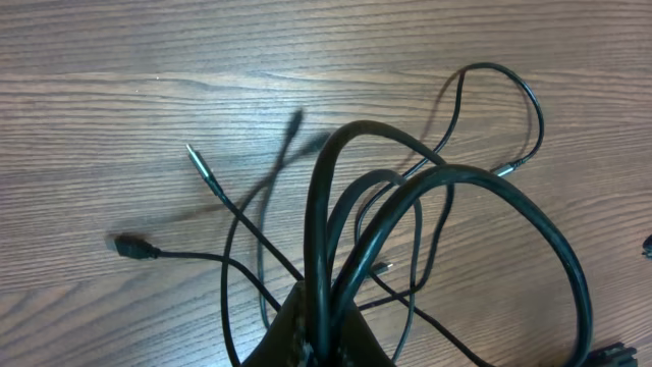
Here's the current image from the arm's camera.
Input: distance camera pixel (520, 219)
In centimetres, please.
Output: 39.2 cm
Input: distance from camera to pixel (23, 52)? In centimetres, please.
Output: 24.7 cm
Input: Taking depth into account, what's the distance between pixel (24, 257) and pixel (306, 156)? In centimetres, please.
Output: 23.5 cm
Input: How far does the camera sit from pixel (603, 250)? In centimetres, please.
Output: 43.6 cm
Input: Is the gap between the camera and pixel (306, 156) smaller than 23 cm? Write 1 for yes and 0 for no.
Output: 0
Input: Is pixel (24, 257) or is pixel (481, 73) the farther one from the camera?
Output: pixel (481, 73)
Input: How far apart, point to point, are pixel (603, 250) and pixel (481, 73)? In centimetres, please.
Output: 29.5 cm
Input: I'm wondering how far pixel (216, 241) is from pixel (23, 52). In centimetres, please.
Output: 20.3 cm
